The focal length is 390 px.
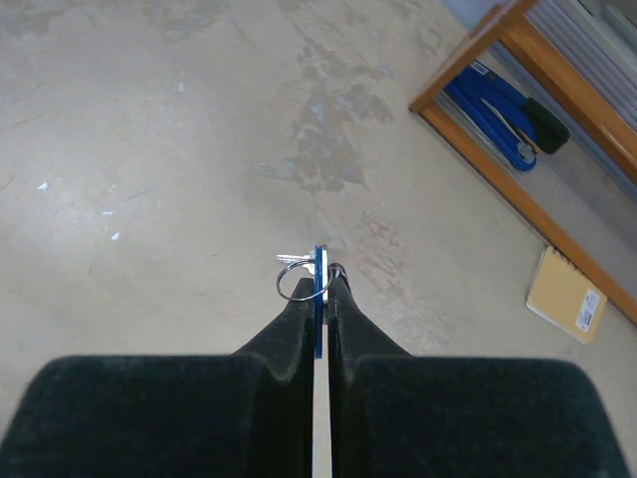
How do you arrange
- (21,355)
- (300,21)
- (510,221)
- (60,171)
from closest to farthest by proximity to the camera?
(21,355) < (60,171) < (300,21) < (510,221)

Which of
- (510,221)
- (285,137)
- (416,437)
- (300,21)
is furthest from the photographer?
(510,221)

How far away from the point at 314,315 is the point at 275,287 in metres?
0.275

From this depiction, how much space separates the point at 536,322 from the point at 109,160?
0.487m

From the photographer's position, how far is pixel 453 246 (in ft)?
1.448

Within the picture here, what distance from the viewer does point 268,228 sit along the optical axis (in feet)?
1.254

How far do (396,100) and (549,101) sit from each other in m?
0.211

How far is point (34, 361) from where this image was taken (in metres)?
0.308

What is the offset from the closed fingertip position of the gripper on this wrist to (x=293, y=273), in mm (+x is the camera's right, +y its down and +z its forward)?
(-30, 13, 233)

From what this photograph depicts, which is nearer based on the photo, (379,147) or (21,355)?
(21,355)

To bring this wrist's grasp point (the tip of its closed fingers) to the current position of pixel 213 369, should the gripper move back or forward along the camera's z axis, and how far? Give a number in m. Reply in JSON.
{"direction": "back", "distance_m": 0.116}

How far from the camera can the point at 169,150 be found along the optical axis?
365 millimetres

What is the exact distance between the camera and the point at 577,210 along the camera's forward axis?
50.5cm

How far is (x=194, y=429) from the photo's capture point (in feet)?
0.100

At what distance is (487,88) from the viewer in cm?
43.8

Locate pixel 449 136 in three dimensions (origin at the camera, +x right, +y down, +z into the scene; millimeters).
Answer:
(141, -122, 443)

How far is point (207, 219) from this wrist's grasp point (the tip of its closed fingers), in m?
0.245

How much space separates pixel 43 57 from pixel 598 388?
2.262ft

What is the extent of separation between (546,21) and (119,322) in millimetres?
447

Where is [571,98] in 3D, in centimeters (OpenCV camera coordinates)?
(20.5, -12.2, 32.2)

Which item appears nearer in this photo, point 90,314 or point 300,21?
point 90,314

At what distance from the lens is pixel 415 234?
1.408 feet

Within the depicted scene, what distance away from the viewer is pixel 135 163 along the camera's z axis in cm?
35.4

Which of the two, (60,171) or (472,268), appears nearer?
(60,171)

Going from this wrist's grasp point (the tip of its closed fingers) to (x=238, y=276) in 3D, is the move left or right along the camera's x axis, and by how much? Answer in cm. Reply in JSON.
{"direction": "left", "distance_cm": 8.0}

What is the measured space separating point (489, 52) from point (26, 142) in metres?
0.520

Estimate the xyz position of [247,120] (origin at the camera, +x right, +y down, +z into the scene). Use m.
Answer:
(-0.078, -0.124, 0.392)
